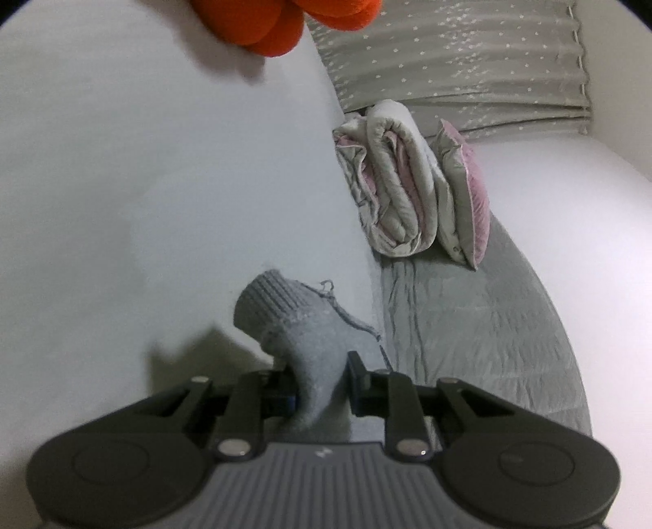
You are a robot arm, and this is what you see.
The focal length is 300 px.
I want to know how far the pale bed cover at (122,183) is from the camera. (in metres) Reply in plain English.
Estimated at 0.145 metres.
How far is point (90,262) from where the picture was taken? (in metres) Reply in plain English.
About 0.121 metres.
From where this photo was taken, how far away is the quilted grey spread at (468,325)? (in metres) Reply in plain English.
That's 0.870 metres.
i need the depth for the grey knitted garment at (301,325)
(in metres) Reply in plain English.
Close to 0.131 metres.
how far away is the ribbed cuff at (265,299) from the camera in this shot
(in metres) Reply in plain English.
That's 0.134 metres.
